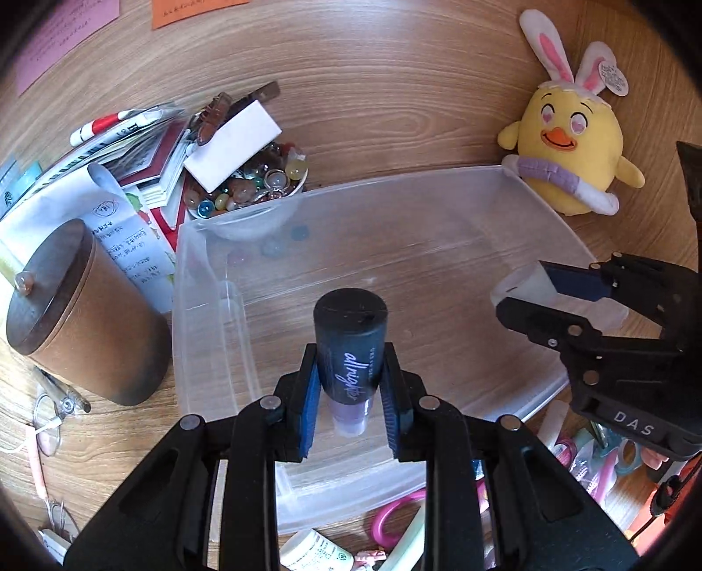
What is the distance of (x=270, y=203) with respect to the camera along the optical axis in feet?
0.51

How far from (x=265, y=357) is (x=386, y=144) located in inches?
10.09

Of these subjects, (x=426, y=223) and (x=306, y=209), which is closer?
(x=306, y=209)

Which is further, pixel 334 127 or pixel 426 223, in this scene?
pixel 334 127

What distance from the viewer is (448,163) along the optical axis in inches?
12.86

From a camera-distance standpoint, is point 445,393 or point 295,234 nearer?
point 445,393

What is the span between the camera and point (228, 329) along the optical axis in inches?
6.76

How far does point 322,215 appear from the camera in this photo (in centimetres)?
18.2

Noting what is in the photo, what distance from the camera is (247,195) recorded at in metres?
0.19

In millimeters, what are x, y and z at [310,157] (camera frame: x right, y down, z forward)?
(-43, -135, 262)

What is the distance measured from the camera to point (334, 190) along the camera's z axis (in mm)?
165

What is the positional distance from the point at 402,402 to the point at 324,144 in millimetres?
261

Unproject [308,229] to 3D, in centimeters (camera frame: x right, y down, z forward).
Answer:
(-3.1, -4.0, 19.2)

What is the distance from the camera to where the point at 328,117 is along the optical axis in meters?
0.23

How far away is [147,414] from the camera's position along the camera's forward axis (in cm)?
13.8

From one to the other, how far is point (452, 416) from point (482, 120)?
1.196ft

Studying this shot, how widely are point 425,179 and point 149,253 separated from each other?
212 mm
